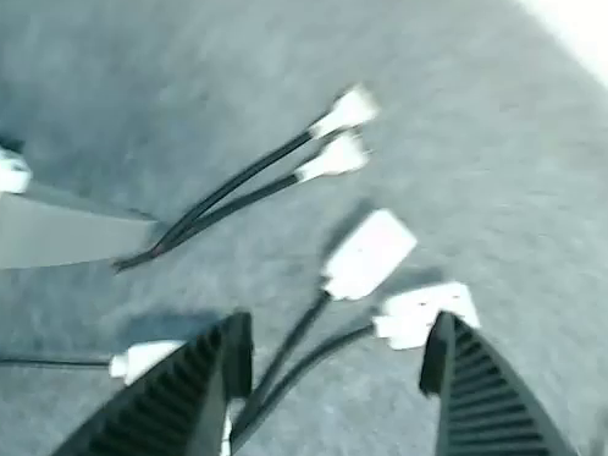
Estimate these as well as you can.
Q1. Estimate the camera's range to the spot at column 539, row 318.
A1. 345 mm

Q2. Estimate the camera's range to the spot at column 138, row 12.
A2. 337 mm

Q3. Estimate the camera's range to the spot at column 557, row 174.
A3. 382 mm

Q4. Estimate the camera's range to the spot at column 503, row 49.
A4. 405 mm

